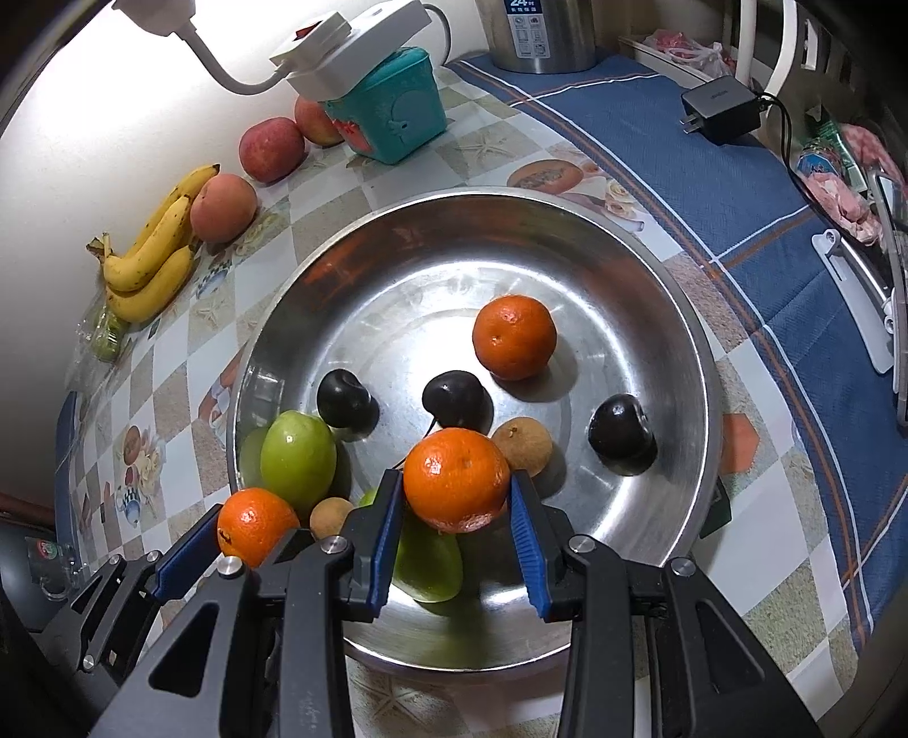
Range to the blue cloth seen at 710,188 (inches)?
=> About 6in from the camera.
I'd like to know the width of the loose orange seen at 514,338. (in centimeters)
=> Roughly 4cm.
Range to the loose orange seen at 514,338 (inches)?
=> Roughly 5in from the viewpoint.
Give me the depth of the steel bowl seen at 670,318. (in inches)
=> The camera is 5in from the steel bowl seen at 670,318.
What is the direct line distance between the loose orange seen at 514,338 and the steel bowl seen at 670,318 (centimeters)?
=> About 7cm, straight-line.
